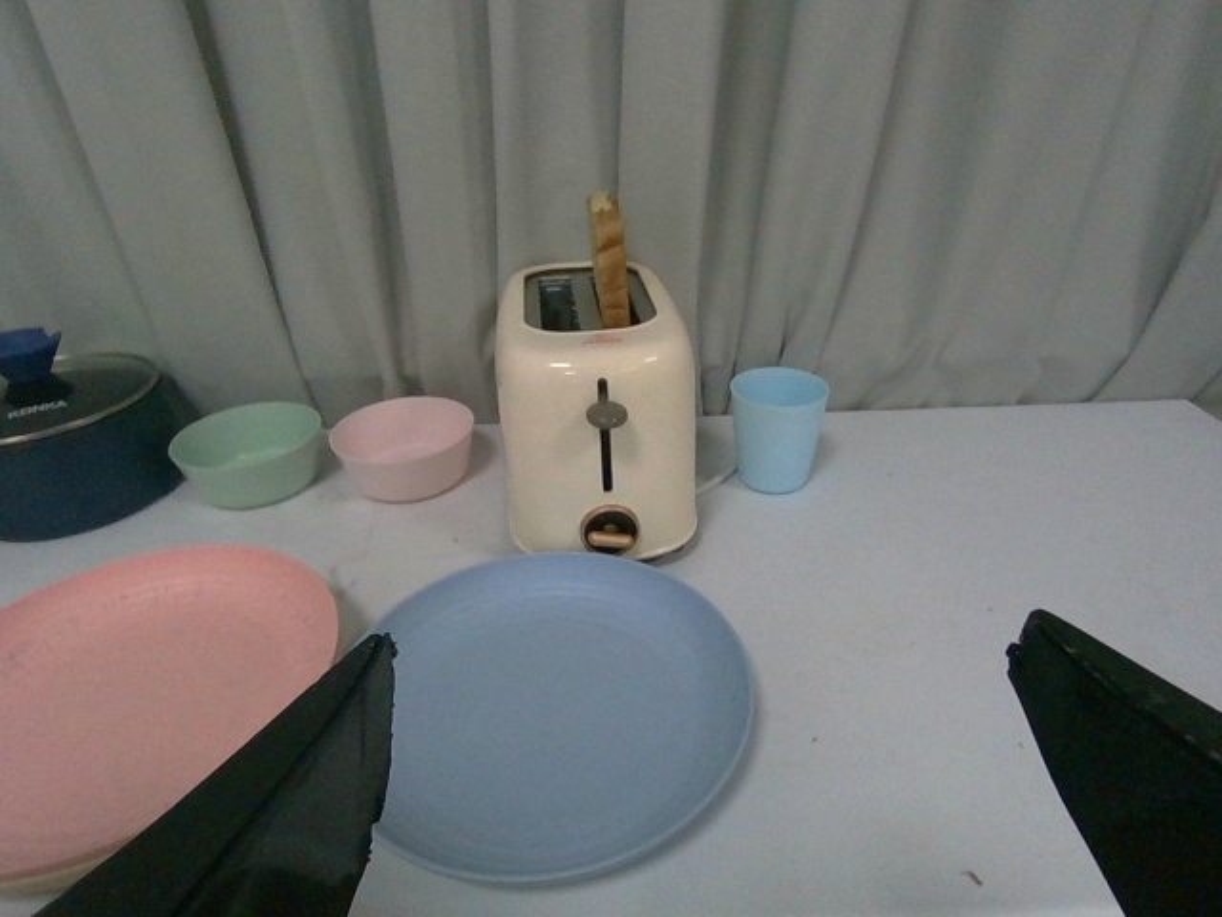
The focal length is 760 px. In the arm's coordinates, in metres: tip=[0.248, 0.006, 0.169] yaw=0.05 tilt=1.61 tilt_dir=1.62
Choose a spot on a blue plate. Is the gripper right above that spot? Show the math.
Blue plate: pixel (558, 709)
Spot straight below the gripper: below the image
Offset right in the image ~ -0.046 m
Offset up in the image ~ 0.237 m
Image right, in the arm's axes = (cos(yaw), sin(yaw)) = (cos(0.05), sin(0.05)) = (0.999, 0.050)
Image up, in the arm's axes = (-sin(yaw), cos(yaw)) = (-0.050, 0.999)
Move = offset right * image right + offset up * image up = -0.046 * (0.999, 0.050) + 0.237 * (-0.050, 0.999) = (-0.058, 0.234) m
New position = tip + move = (0.248, 0.006) + (-0.058, 0.234) = (0.190, 0.240) m
Length of the move = sqrt((-0.058)**2 + 0.234**2) = 0.241 m
Lined up (within 0.02 m)? 0.241 >= 0.02, so no
